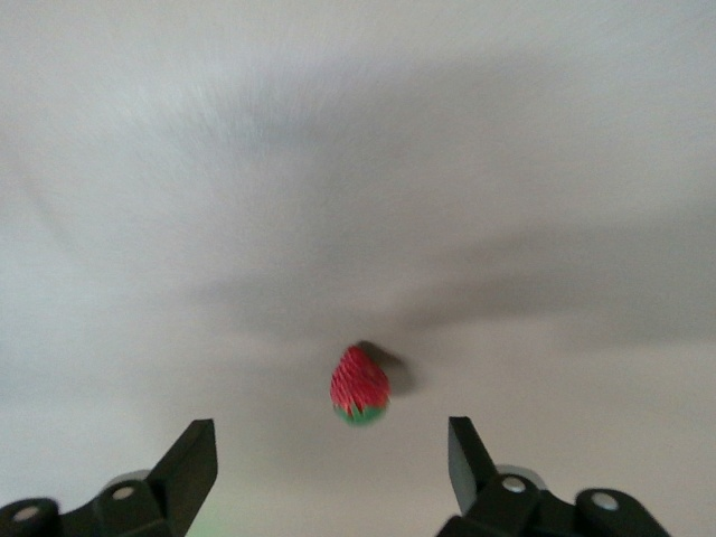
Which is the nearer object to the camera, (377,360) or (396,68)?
(396,68)

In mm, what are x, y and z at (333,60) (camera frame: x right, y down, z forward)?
(-11, -84, 174)

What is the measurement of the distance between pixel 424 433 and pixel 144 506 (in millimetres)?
181

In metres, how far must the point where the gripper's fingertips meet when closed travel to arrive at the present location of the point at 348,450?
0.130

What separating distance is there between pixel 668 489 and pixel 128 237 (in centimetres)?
32.1

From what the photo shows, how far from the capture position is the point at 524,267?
190mm

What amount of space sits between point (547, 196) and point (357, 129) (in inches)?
3.27

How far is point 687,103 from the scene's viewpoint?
147 millimetres

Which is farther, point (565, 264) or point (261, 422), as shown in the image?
point (261, 422)

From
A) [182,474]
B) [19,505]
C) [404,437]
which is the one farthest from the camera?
[404,437]

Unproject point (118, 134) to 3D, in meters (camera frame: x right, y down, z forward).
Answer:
(-0.123, -0.069, 0.218)

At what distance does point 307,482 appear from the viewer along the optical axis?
1.011ft

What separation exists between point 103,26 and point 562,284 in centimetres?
23.5

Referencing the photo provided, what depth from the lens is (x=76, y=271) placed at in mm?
272

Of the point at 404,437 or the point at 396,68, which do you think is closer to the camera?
the point at 396,68

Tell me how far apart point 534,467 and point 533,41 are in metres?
0.212

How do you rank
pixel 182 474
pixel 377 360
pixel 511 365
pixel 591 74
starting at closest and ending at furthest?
1. pixel 182 474
2. pixel 591 74
3. pixel 511 365
4. pixel 377 360

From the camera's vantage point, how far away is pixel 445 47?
6.31 inches

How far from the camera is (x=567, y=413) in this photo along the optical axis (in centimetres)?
21.8

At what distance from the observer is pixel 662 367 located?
19.3cm

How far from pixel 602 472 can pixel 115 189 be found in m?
0.302

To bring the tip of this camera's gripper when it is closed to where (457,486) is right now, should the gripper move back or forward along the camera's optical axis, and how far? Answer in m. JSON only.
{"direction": "back", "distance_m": 0.029}

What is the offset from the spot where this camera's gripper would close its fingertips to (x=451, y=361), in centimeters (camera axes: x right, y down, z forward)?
(5.8, -1.2, 6.0)

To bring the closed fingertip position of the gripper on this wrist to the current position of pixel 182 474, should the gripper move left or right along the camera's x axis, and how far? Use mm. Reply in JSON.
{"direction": "left", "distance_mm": 40}

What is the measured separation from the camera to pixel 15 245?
277 millimetres

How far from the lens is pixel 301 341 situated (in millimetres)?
247

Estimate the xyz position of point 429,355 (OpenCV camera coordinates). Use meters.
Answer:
(0.036, 0.044, 0.226)
